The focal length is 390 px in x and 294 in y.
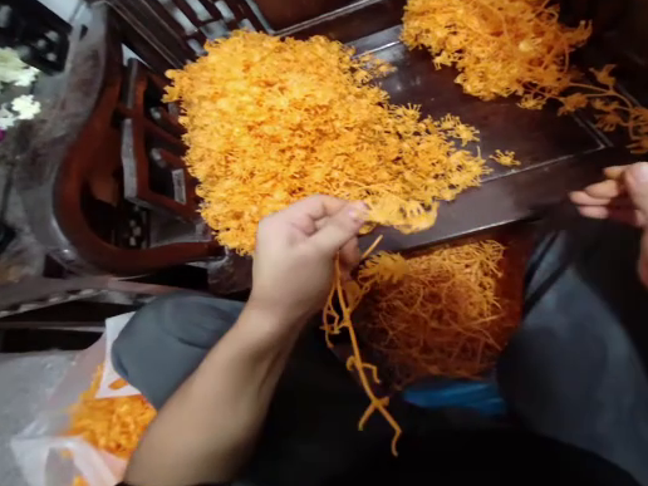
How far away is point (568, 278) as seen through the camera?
0.36 metres

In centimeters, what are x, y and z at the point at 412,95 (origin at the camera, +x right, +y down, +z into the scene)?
(16.8, -36.8, 69.4)

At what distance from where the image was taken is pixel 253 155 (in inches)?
17.22

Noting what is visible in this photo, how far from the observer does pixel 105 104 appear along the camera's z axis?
430mm

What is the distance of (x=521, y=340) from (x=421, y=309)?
14.0cm

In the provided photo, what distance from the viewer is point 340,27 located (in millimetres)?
588

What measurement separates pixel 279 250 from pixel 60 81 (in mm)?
499

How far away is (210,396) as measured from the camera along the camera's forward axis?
11.93 inches

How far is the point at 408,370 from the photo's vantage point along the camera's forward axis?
63.8 cm

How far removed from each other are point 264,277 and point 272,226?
0.04 meters

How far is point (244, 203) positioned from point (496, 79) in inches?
14.52

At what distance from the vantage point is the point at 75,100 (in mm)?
435

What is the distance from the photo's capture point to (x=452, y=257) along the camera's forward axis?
59.0cm

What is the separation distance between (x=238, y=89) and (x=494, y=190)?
33.3 centimetres

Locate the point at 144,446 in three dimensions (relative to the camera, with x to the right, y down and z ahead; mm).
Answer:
(-131, 194, 328)

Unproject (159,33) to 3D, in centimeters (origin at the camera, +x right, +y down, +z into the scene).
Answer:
(-24.8, -41.6, 54.9)

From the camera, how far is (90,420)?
23.66 inches
